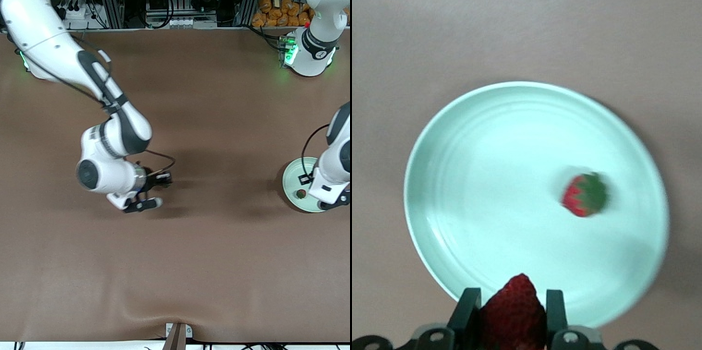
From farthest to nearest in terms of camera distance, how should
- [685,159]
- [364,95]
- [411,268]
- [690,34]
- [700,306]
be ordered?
1. [411,268]
2. [364,95]
3. [700,306]
4. [685,159]
5. [690,34]

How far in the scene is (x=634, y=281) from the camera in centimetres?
26.0

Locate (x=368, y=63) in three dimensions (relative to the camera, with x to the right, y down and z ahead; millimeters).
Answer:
(-127, -90, 292)

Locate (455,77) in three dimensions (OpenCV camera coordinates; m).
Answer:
(-0.054, -0.074, 0.274)

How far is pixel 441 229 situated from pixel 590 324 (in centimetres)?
14.4

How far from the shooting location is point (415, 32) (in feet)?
0.90

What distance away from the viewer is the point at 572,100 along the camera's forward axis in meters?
0.24

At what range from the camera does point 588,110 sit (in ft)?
0.77

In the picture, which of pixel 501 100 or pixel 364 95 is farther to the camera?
pixel 364 95

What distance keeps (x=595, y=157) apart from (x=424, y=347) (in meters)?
0.18

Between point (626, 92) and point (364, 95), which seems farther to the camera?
point (364, 95)

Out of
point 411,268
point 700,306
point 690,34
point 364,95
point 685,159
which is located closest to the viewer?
point 690,34

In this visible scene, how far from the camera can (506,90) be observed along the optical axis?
0.25 meters

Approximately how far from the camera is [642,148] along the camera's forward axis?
0.23m

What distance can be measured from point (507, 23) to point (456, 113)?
7.2 cm

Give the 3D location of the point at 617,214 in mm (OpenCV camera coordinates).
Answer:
(67, 29, 262)

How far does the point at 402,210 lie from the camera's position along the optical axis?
322 mm

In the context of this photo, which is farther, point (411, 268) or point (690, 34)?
point (411, 268)

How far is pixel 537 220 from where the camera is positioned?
283 millimetres

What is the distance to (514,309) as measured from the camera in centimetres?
14.1

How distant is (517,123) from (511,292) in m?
0.14

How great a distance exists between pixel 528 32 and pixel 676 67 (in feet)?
0.34

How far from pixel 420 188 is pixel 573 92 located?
0.472 feet
